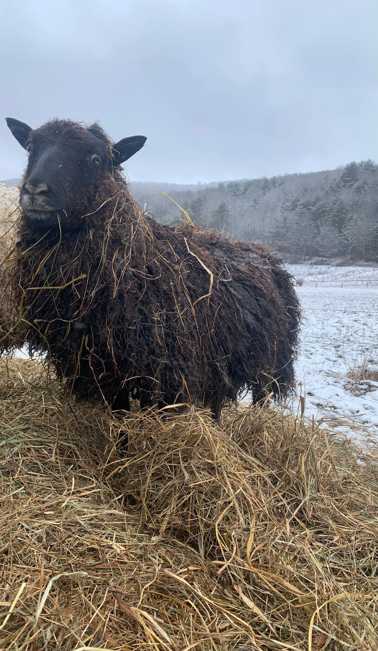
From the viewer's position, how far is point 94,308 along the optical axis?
8.25 feet

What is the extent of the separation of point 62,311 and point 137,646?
203 cm

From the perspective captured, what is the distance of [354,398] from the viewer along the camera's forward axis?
17.1 feet

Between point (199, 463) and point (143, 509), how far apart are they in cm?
45

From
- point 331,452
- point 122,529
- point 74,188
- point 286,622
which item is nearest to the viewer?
point 286,622

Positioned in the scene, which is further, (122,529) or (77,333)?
(77,333)

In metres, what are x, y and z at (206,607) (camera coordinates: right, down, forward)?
(0.08, 1.31, 1.50)

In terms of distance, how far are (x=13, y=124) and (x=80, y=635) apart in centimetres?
366

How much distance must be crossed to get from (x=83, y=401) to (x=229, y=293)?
183 centimetres

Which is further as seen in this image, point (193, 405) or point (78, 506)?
point (193, 405)

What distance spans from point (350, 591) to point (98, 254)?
266 centimetres

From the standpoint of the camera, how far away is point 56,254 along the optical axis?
2.53 meters

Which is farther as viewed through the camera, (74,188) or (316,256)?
(316,256)

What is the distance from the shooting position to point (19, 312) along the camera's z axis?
2664 mm

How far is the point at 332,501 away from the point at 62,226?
9.48 ft

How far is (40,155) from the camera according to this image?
8.25ft

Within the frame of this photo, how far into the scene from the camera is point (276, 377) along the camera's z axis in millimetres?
4312

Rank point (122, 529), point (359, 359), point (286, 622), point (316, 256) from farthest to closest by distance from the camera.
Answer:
point (316, 256), point (359, 359), point (122, 529), point (286, 622)

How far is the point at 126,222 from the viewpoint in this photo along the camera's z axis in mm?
2725

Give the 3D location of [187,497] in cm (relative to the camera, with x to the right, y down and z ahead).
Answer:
(-1, 106, 200)

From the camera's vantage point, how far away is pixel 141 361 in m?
2.55

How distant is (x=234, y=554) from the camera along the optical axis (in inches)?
68.1

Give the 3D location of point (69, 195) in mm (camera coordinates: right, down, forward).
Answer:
(-879, -957, 2395)
